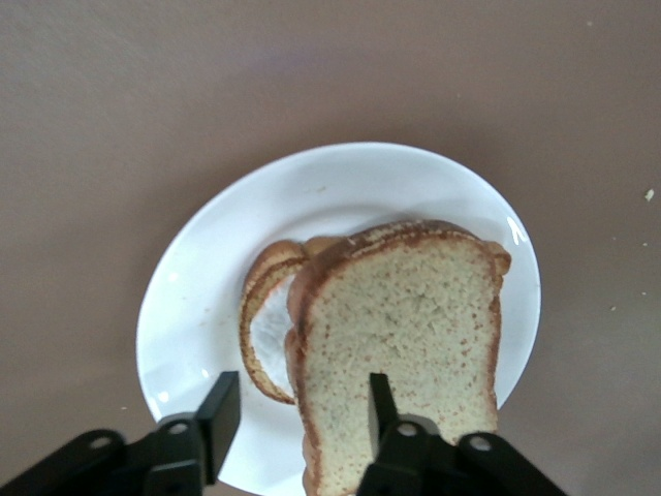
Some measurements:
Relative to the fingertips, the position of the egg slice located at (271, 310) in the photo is higher.
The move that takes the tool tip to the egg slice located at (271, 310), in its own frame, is 20 mm left, 25 mm up and 39 mm forward.
